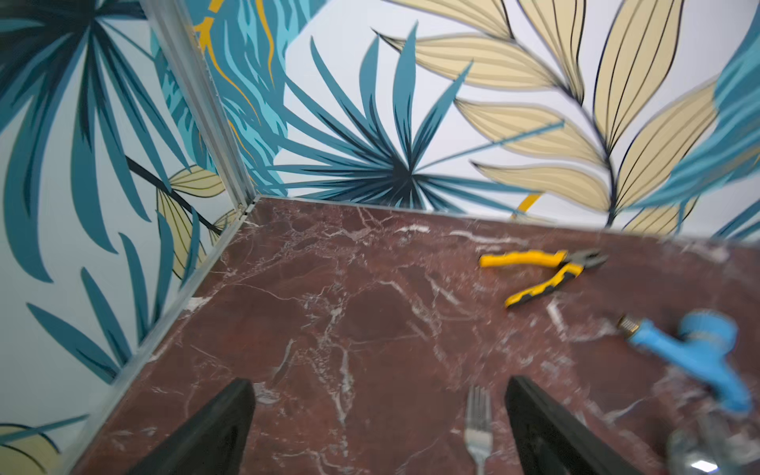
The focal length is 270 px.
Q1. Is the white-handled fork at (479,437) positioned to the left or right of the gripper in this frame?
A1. right

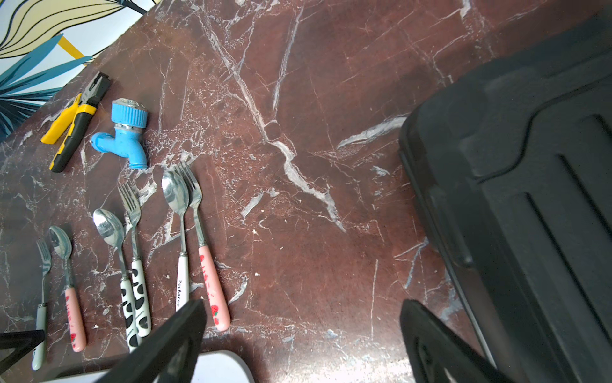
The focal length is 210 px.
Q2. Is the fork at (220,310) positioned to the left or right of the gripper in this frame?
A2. left

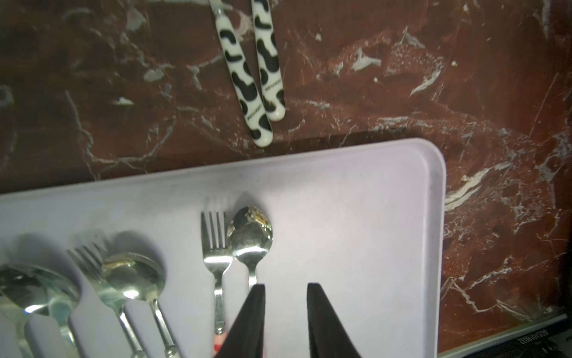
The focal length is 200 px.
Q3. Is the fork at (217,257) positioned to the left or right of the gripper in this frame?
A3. left

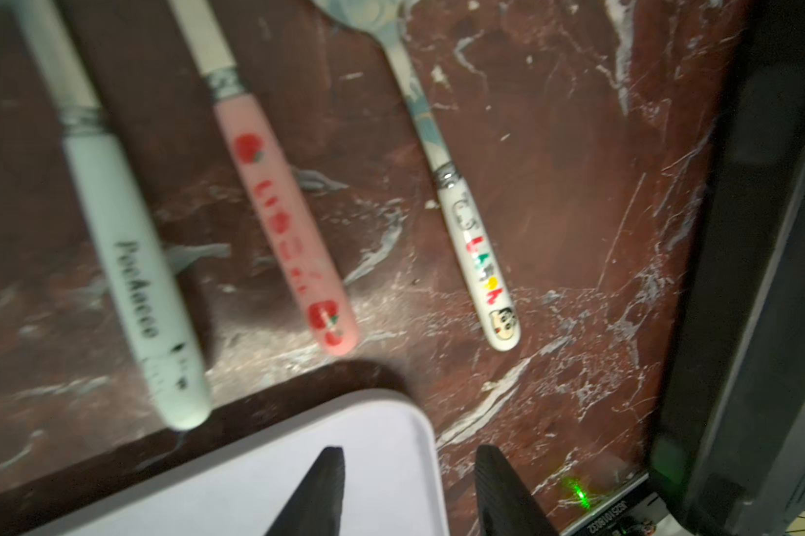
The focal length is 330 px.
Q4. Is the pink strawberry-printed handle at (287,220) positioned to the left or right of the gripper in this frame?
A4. left

